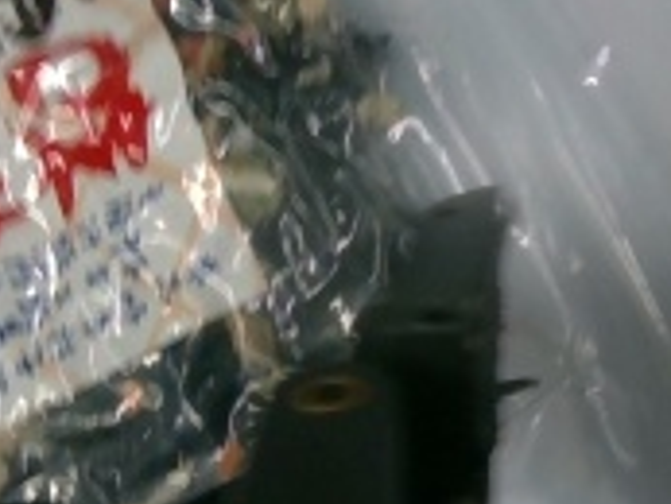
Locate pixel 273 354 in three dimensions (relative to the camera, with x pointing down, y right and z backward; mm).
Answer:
(14, -8, -121)

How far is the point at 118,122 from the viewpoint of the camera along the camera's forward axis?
13.9 centimetres

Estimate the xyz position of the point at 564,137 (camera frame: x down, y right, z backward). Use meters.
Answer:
(-0.015, 0.030, -0.108)

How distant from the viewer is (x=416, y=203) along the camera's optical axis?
0.107 meters

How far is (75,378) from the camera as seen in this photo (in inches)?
5.13

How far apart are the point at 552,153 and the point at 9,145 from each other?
0.286ft

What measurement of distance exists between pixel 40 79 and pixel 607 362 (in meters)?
0.103

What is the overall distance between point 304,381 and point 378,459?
1.3cm

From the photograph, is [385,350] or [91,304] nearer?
[385,350]

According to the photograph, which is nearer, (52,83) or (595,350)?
(595,350)

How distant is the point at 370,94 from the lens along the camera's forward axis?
123 millimetres

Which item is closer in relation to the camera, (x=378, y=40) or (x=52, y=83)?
(x=378, y=40)

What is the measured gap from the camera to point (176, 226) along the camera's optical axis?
12.9 cm

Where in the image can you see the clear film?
(618, 284)

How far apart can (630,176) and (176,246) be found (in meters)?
0.065

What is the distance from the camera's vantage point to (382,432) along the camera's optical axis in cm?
6.7

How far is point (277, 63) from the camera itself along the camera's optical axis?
0.438 feet

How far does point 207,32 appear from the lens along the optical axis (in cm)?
13.9
